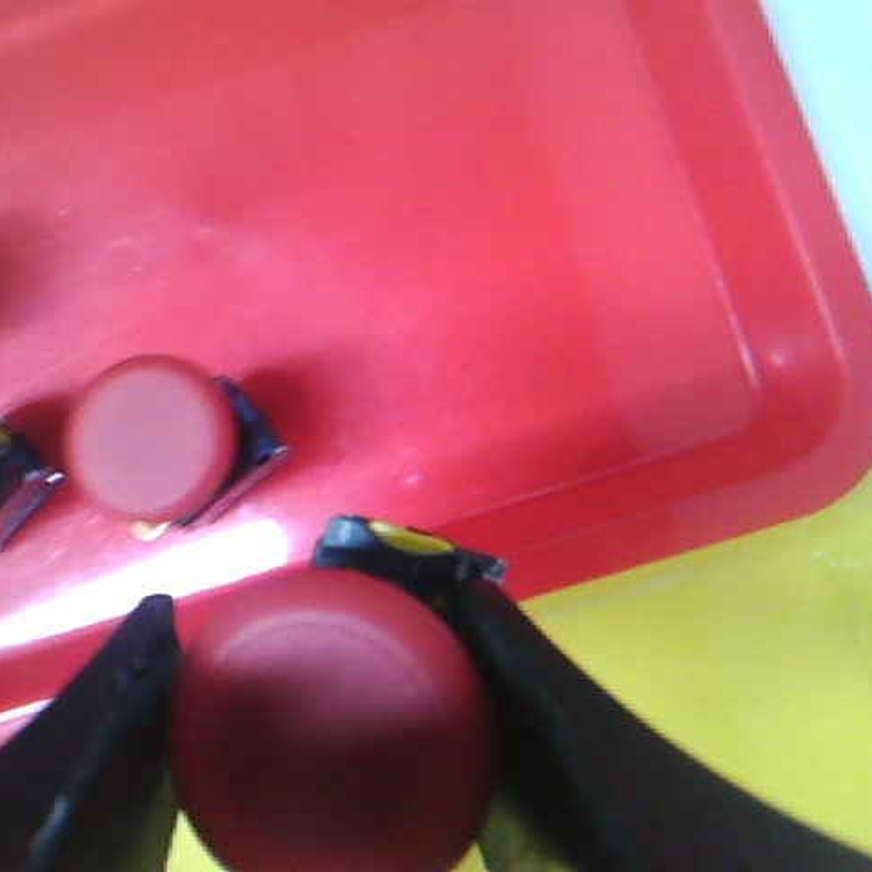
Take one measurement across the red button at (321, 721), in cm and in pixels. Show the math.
Real span ≈ 3.2 cm
Opposite edges: (173, 721), (491, 721)
Apparent span = 491 − 173 = 318 px
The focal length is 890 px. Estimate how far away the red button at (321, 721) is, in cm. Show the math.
Distance = focal length × real span ÷ apparent span = 890 × 3.2 ÷ 318 = 9.0 cm
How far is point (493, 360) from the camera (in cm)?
26.6
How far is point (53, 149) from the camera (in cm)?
28.8
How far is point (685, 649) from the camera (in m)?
0.255
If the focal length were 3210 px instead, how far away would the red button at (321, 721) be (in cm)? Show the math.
Distance = focal length × real span ÷ apparent span = 3210 × 3.2 ÷ 318 = 32.3 cm
